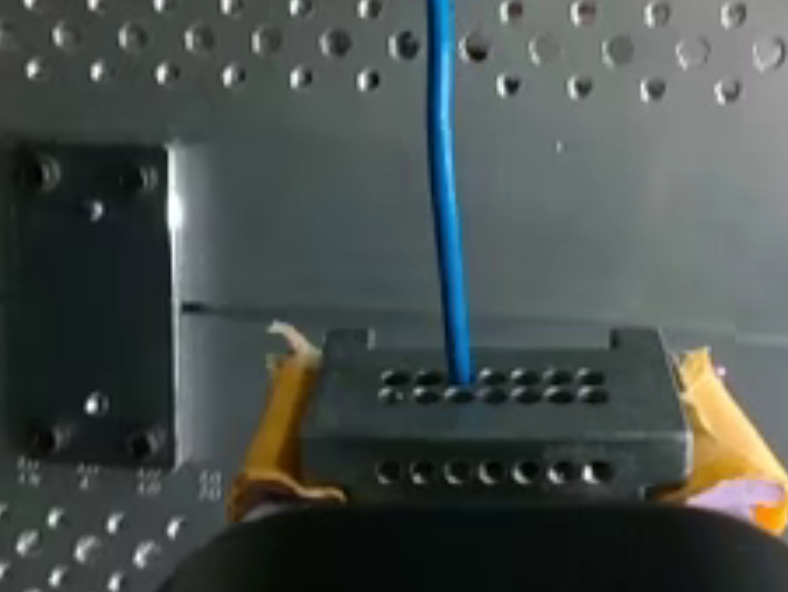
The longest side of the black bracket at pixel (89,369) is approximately 9.7 cm.
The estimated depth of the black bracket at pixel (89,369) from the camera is 32.4 cm.
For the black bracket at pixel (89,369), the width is 5.2 cm.
